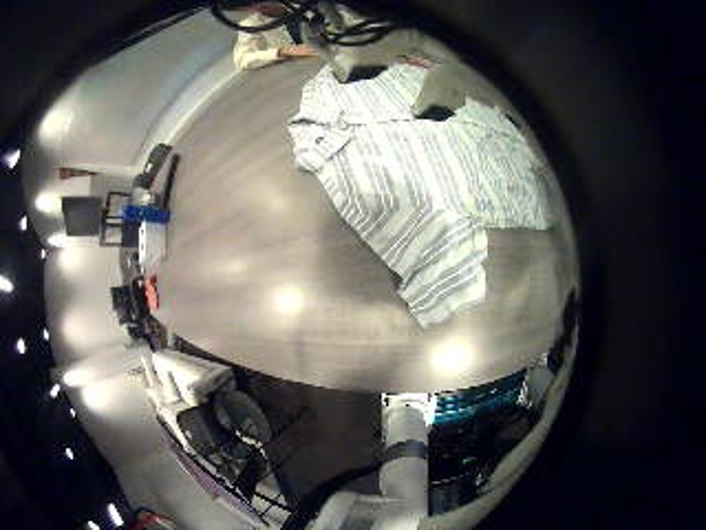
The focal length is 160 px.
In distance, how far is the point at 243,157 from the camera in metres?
0.369

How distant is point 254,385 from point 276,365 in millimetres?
1522

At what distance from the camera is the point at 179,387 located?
5.221 feet

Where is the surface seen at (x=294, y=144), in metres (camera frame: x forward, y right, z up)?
(0.289, 0.015, 0.335)

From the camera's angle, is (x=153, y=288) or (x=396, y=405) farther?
(x=153, y=288)

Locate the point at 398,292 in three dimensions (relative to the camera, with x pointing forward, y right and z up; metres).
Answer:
(0.222, 0.168, 0.002)

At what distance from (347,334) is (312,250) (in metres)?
0.166

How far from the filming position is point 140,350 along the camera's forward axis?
3228 millimetres

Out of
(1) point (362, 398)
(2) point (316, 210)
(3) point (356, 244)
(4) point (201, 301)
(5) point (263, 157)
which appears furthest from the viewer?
(1) point (362, 398)

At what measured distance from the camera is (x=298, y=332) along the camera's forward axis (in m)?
0.330

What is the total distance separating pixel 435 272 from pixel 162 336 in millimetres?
4142

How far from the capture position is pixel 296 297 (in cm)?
32.5

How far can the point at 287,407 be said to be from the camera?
1.416m

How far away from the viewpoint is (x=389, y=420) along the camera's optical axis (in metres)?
0.281

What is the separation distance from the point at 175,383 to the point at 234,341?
6.771ft

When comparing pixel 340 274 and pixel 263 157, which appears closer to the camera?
pixel 340 274

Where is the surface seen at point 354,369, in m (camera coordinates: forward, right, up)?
(0.276, 0.123, -0.140)

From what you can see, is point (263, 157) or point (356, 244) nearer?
point (356, 244)

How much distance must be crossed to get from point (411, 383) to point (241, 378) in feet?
6.065

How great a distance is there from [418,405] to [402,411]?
0.041m

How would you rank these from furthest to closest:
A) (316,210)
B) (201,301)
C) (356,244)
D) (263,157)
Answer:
(201,301), (263,157), (316,210), (356,244)

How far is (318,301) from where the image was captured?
0.992 ft

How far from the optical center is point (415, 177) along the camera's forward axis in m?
0.177
